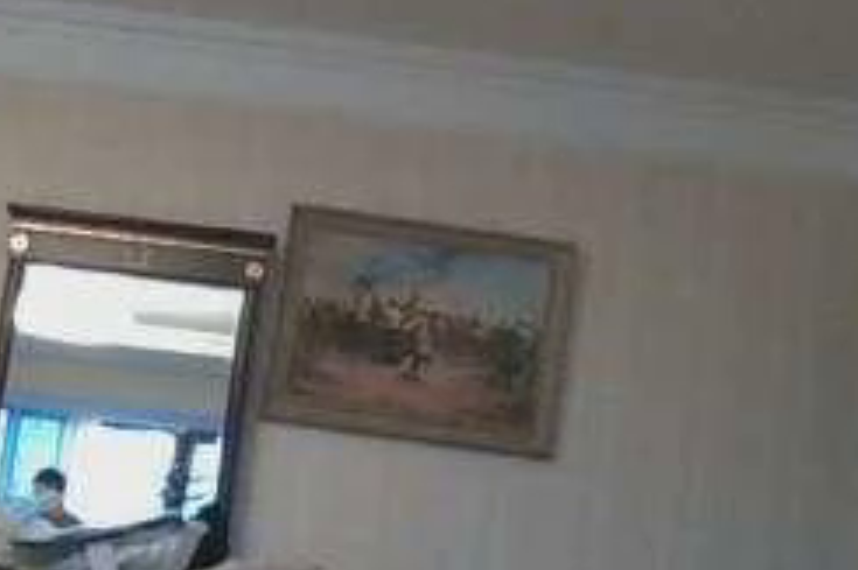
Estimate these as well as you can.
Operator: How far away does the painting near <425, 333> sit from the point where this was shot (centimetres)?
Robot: I'd estimate 383 cm.
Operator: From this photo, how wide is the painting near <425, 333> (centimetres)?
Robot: I'd say 80 cm.
